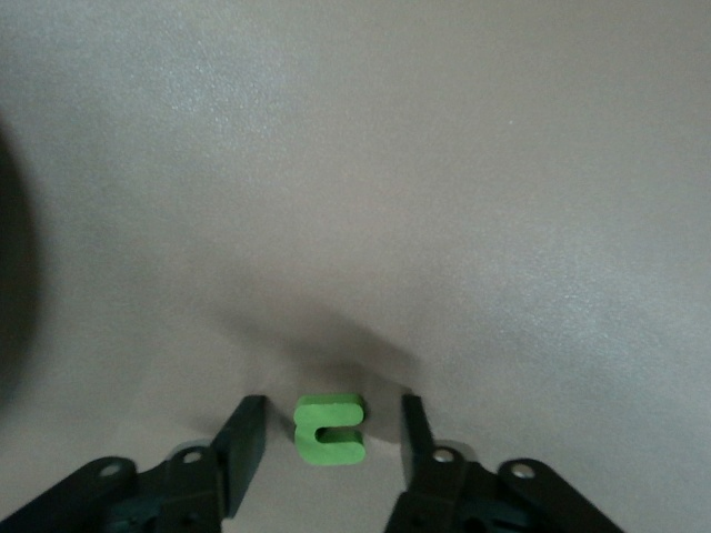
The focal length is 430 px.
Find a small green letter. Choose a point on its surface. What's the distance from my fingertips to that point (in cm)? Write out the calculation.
Where the fingertips would meet: at (332, 434), depth ≈ 16.4 cm
Small green letter: at (324, 444), depth ≈ 14.9 cm
Ahead = object depth - fingertip depth = 14.9 - 16.4 = -1.5 cm
Right of the fingertips ≈ -0.2 cm
Down from the fingertips ≈ -0.2 cm
Distance = √(ahead² + right² + down²) = √((-1.5)² + (-0.2)² + (-0.2)²) = 1.5 cm
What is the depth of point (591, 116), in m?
0.142
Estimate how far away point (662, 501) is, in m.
0.166
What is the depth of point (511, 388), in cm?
15.6
